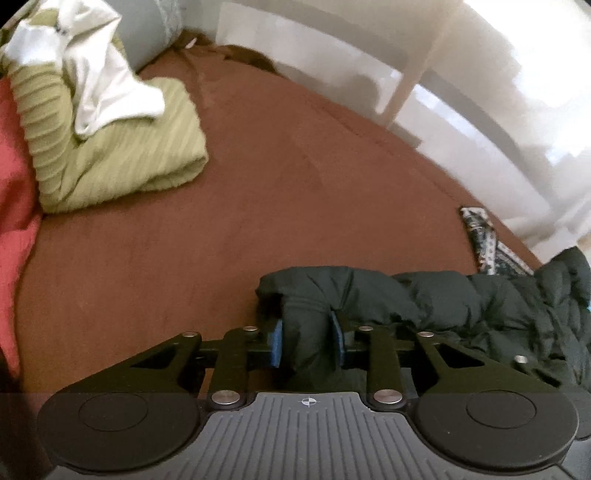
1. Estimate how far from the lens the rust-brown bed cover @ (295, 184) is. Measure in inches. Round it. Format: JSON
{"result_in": 11}
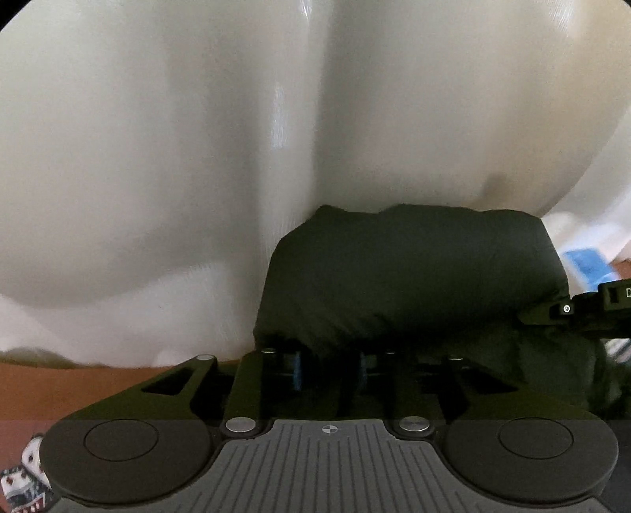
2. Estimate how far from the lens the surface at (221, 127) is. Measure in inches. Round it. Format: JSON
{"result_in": 4}
